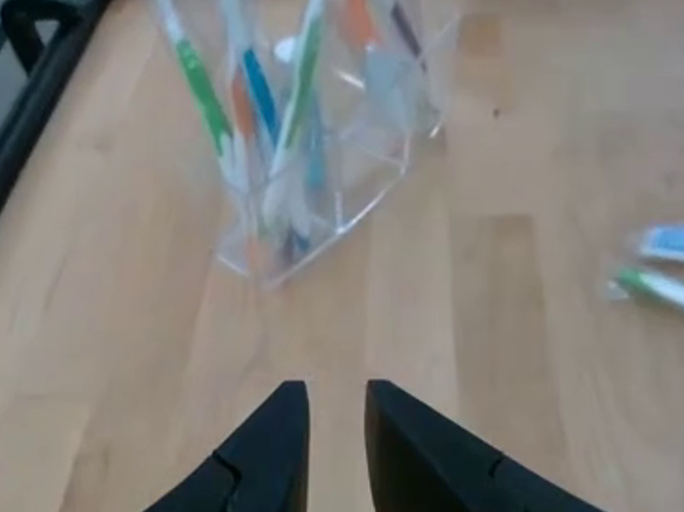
How far is the green toothbrush at (647, 283) in front of your fingers, counting only the gripper's forward direction?
Roughly 0.195 metres ahead of the tips.
Could you work out how far sideways the hand must move to line up with the green toothbrush at (647, 283)?
Estimate: 0.181 metres right.
